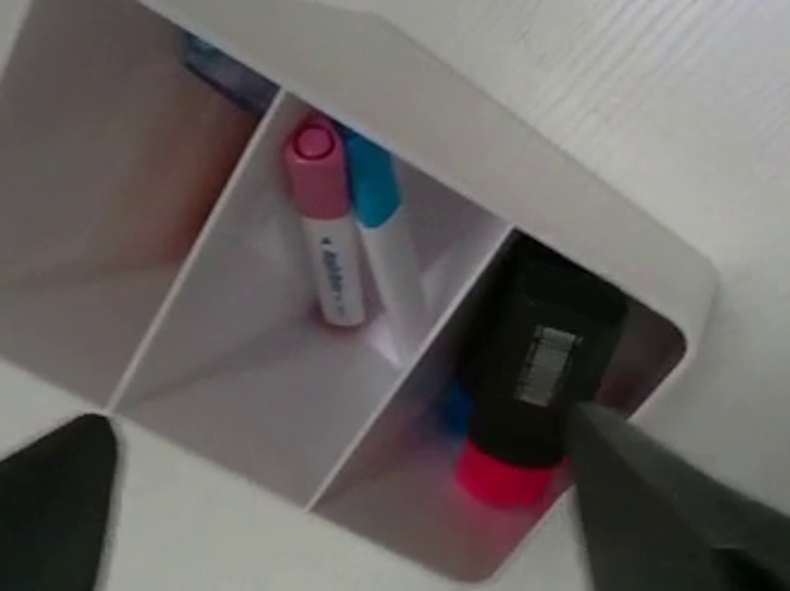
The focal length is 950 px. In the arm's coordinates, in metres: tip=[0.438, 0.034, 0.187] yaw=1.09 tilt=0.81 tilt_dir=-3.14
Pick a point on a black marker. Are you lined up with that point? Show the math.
Black marker: pixel (532, 376)
Going straight down, the gripper lands at: (505, 334)
Gap right in the image ~ 0.005 m
Gap up in the image ~ -0.011 m
Image right, in the arm's axes = (cos(yaw), sin(yaw)) = (cos(1.09), sin(1.09)) = (0.462, 0.887)
Image up, in the arm's axes = (-sin(yaw), cos(yaw)) = (-0.887, 0.462)
Move = gap right * image right + gap up * image up = 0.005 * (0.462, 0.887) + (-0.011) * (-0.887, 0.462) = (0.012, -0.001) m
Target = tip + move = (0.438, 0.034) + (0.012, -0.001) = (0.450, 0.033) m
Distance to move = sqrt(0.012**2 + (-0.001)**2) = 0.012 m
Lined up (within 0.02 m)? 0.012 < 0.02, so yes
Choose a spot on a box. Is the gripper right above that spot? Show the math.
Box: pixel (34, 180)
Going straight down, the gripper lands at: (505, 334)
Gap right in the image ~ -0.101 m
Gap up in the image ~ 0.036 m
Image right, in the arm's axes = (cos(yaw), sin(yaw)) = (cos(1.09), sin(1.09)) = (0.462, 0.887)
Image up, in the arm's axes = (-sin(yaw), cos(yaw)) = (-0.887, 0.462)
Move = gap right * image right + gap up * image up = -0.101 * (0.462, 0.887) + 0.036 * (-0.887, 0.462) = (-0.079, -0.073) m
Target = tip + move = (0.438, 0.034) + (-0.079, -0.073) = (0.359, -0.039) m
Distance to move = sqrt((-0.079)**2 + (-0.073)**2) = 0.108 m
Lined up (within 0.02 m)? 0.108 >= 0.02, so no
